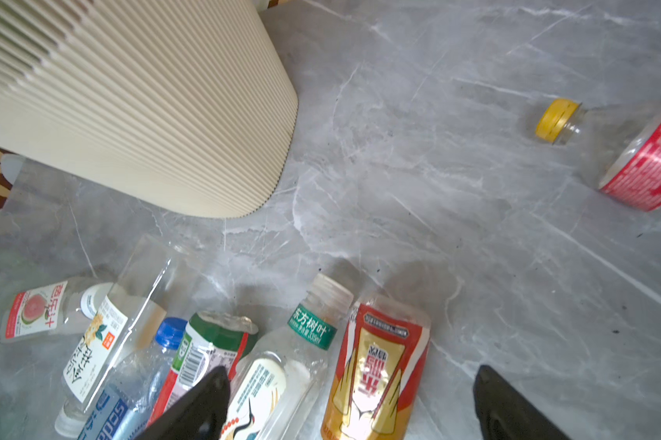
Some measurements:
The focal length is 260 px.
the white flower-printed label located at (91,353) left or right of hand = Left
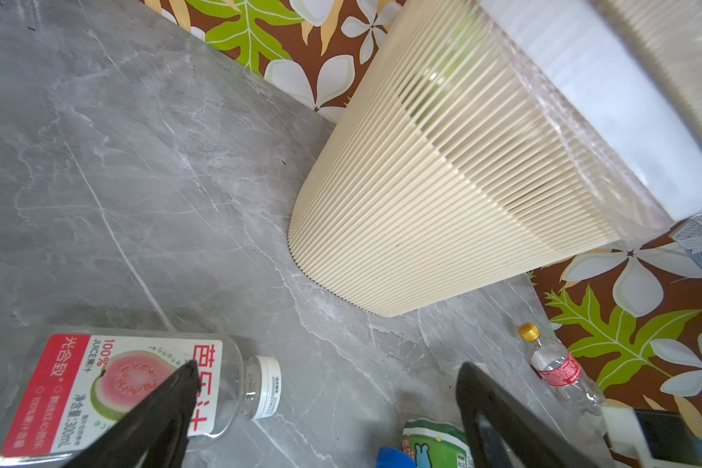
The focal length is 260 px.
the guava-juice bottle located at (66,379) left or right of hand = Left
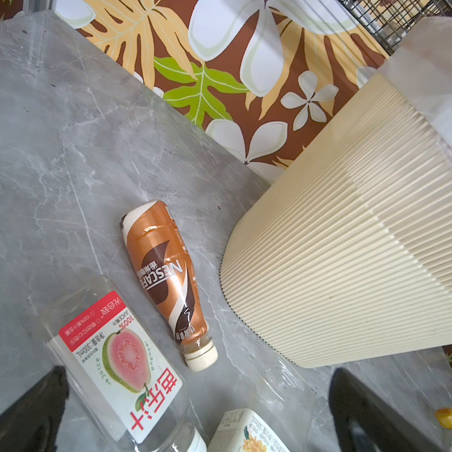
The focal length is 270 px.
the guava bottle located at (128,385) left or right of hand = Left
